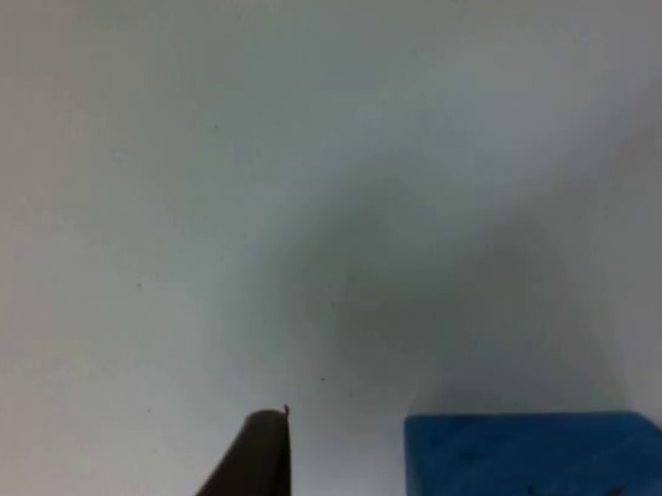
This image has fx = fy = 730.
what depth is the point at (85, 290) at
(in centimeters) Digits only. 16.4
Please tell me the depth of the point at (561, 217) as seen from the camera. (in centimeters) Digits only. 16.0
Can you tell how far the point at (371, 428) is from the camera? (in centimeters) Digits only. 16.1
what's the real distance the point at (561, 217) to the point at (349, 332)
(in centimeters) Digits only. 5.2
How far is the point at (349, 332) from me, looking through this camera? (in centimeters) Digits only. 16.2
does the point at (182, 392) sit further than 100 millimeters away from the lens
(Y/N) Y.
